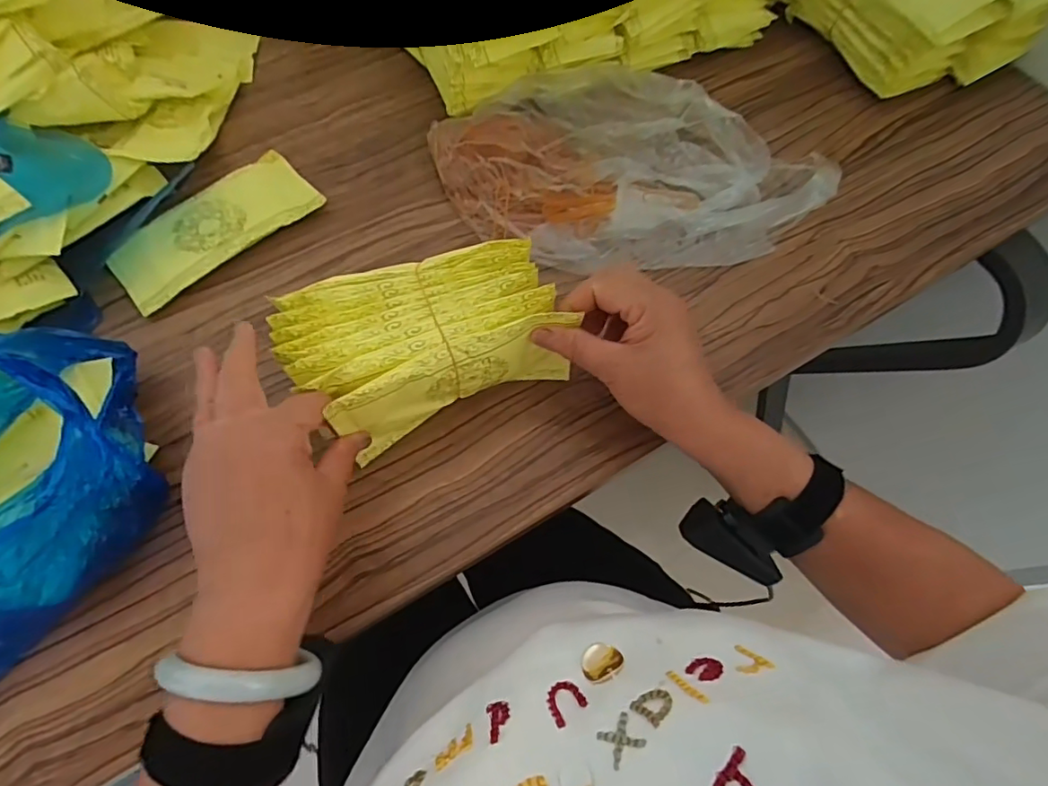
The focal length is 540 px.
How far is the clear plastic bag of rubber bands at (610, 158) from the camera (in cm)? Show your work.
Edges: (440, 181), (838, 165)
True span ≈ 34.6 cm
Span in the image = sqrt((838 - 440)^2 + (181 - 165)^2) = 398 px
Distance from the camera = focal length * true span / span in the image = 540 * 34.6 / 398 = 46.9 cm
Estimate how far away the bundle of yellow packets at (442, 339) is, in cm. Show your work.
Edges: (297, 391), (552, 284)
True span ≈ 19.3 cm
Span in the image = sqrt((552 - 297)^2 + (391 - 284)^2) = 277 px
Distance from the camera = focal length * true span / span in the image = 540 * 19.3 / 277 = 37.6 cm
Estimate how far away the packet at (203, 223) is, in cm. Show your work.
Edges: (123, 285), (299, 174)
True span ≈ 18.3 cm
Span in the image = sqrt((299 - 123)^2 + (285 - 174)^2) = 208 px
Distance from the camera = focal length * true span / span in the image = 540 * 18.3 / 208 = 47.5 cm
